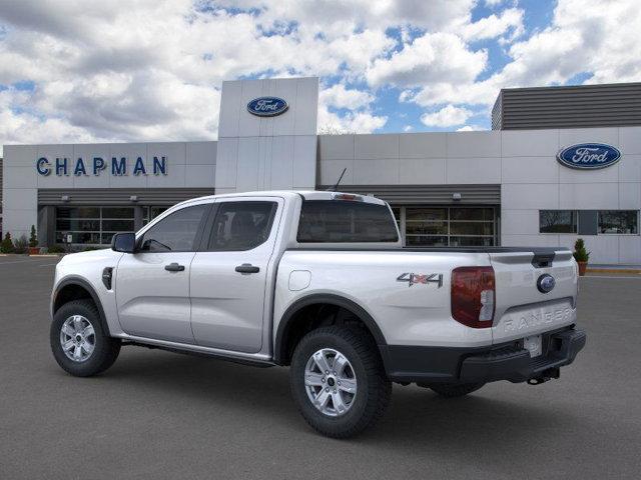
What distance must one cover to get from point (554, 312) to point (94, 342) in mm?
4403

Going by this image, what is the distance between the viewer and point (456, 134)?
26766mm

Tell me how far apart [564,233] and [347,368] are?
23794 mm

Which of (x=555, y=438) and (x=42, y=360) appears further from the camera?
(x=42, y=360)

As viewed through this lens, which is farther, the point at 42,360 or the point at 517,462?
the point at 42,360

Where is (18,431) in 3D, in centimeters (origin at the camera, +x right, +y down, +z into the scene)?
(-224, 142, 451)

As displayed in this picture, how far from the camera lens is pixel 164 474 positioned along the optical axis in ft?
12.3

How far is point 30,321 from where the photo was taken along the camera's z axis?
9891mm

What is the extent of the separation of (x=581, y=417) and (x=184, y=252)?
12.1 ft

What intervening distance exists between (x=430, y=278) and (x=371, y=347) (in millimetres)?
755

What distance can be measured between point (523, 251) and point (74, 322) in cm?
454

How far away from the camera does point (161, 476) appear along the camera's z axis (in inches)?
147

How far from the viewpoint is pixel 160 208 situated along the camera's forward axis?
32.7 m

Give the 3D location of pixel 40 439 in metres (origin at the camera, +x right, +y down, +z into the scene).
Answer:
(-1.99, 1.42, 4.34)

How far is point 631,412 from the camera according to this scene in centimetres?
513

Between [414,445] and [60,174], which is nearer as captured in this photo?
[414,445]

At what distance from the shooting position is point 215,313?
5.15m

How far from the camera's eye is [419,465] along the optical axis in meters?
3.97

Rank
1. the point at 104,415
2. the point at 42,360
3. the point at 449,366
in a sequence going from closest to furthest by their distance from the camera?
the point at 449,366 < the point at 104,415 < the point at 42,360

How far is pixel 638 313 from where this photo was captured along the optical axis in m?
11.5

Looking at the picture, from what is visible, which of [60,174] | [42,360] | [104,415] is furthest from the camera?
[60,174]

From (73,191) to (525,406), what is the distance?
30.7 meters

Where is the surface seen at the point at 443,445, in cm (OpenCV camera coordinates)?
(88, 147, 436)
